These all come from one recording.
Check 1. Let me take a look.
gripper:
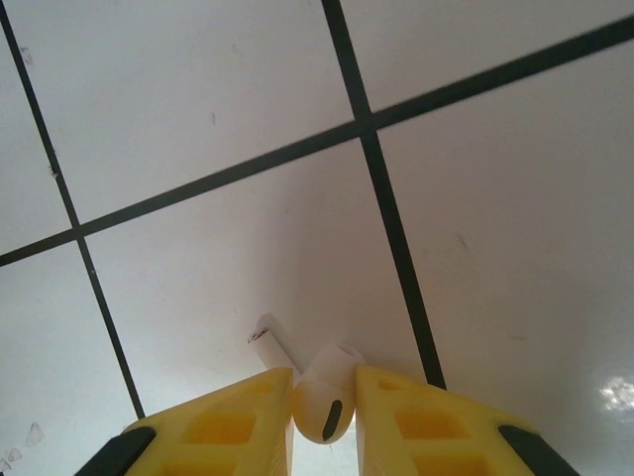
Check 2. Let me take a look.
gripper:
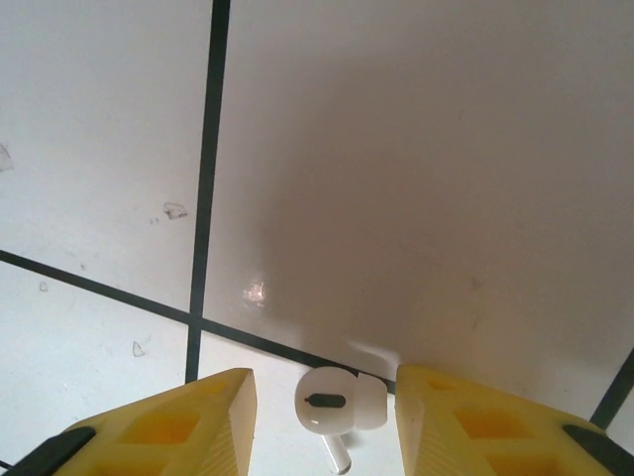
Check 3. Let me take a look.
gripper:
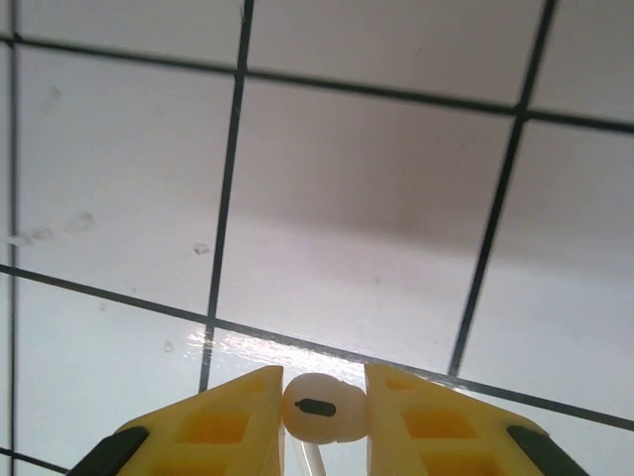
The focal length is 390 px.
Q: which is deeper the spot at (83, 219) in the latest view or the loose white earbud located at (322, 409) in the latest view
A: Between the spot at (83, 219) in the latest view and the loose white earbud located at (322, 409) in the latest view, the object deeper in the scene is the spot at (83, 219) in the latest view.
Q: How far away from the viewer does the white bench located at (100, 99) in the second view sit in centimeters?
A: The camera is separated from the white bench located at (100, 99) in the second view by 9.2 centimetres.
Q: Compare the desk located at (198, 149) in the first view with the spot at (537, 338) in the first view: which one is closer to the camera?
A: From the camera's viewpoint, the closer of the desk located at (198, 149) in the first view and the spot at (537, 338) in the first view is the spot at (537, 338) in the first view.
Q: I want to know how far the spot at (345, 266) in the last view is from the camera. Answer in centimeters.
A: Measured from the camera, the spot at (345, 266) in the last view is 15.0 centimetres away.
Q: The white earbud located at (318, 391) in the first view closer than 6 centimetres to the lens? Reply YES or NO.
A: NO
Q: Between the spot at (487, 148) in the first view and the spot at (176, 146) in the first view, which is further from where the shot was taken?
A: When the spot at (176, 146) in the first view and the spot at (487, 148) in the first view are compared by camera distance, the farther is the spot at (176, 146) in the first view.
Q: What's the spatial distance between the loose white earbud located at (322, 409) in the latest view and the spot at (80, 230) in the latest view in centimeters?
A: A string stretched from the loose white earbud located at (322, 409) in the latest view to the spot at (80, 230) in the latest view would measure 14.2 centimetres.
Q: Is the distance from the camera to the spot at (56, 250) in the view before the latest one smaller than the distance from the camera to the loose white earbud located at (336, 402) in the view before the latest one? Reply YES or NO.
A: NO
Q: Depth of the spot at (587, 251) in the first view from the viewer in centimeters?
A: The range from the camera to the spot at (587, 251) in the first view is 7.4 centimetres.
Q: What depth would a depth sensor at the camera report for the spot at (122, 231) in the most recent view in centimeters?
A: The spot at (122, 231) in the most recent view sits 16.6 centimetres from the camera.
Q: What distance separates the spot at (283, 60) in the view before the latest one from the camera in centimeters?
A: Looking through the camera, the spot at (283, 60) in the view before the latest one is about 7.9 centimetres away.
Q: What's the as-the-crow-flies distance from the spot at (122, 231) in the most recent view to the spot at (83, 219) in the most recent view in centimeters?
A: The actual distance between the spot at (122, 231) in the most recent view and the spot at (83, 219) in the most recent view is close to 1.9 centimetres.
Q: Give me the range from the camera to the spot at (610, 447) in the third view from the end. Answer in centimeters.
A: The spot at (610, 447) in the third view from the end sits 7.8 centimetres from the camera.
